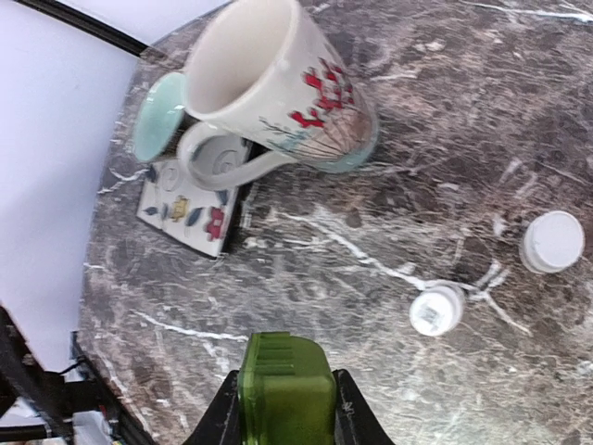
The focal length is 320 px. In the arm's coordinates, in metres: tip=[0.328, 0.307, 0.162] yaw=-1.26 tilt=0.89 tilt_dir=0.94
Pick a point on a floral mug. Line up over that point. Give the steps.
Floral mug: at (269, 82)
Spot straight below the gripper: (410, 331)
Error right in the picture ~ -0.021 m
Error up in the picture ~ 0.130 m
Picture right, in the arm's axes = (cos(yaw), sin(yaw)) = (cos(-1.26), sin(-1.26)) = (0.306, -0.952)
Picture up, in the arm's axes = (-sin(yaw), cos(yaw)) = (0.952, 0.306)
Move = error right * picture right + error up * picture up = -0.021 * (0.306, -0.952) + 0.130 * (0.952, 0.306) = (0.117, 0.060) m
New position = tip + move = (0.328, 0.307) + (0.117, 0.060) = (0.445, 0.367) m
Length of the move = sqrt(0.117**2 + 0.060**2) = 0.131 m
Lined up before the move (within 0.02 m)? 0.131 >= 0.02, so no
